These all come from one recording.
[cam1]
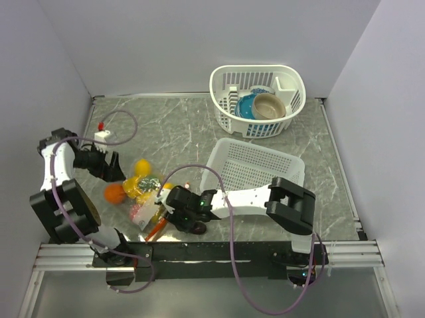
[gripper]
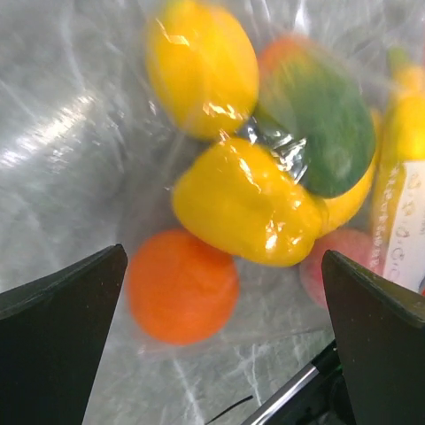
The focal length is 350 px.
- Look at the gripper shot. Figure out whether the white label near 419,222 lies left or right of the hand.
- Right
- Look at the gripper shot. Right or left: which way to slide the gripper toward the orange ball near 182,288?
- Left
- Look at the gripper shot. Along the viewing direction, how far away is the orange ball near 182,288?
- 20.4 centimetres
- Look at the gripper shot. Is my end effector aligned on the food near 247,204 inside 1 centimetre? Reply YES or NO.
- NO
